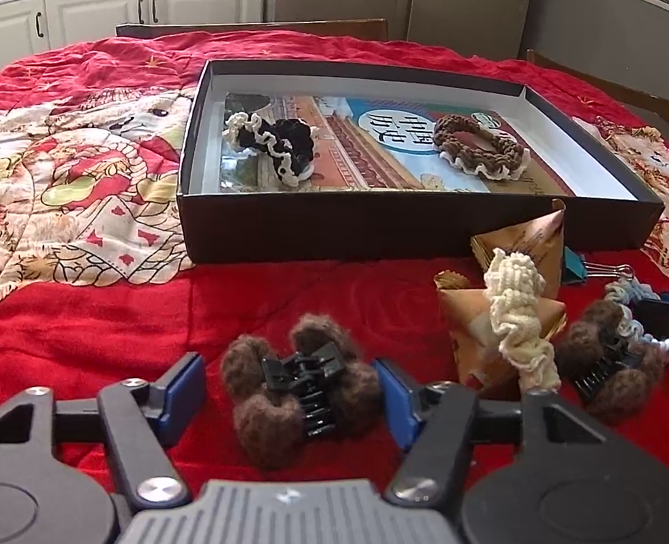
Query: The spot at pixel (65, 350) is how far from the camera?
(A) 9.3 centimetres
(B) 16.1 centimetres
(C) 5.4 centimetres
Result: (B)
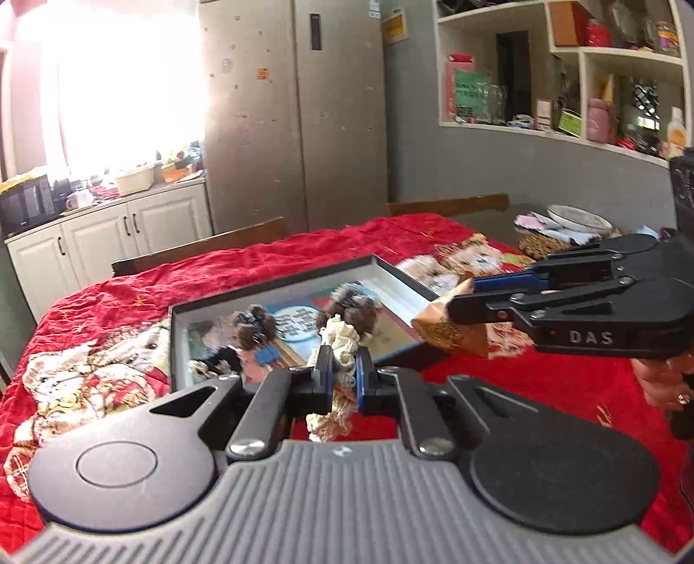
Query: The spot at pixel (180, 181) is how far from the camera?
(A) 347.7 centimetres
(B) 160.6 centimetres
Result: (B)
